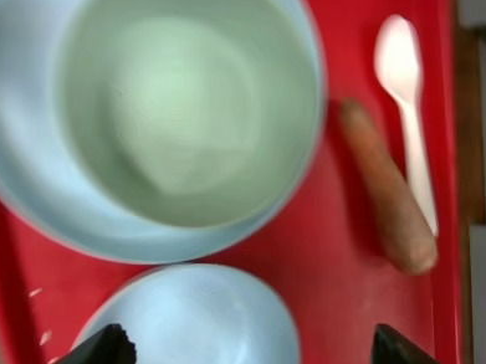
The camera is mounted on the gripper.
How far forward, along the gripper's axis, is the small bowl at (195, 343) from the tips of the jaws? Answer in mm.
111mm
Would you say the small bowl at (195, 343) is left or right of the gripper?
left
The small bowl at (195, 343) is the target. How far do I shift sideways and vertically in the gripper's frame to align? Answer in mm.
left by 36mm, down by 112mm
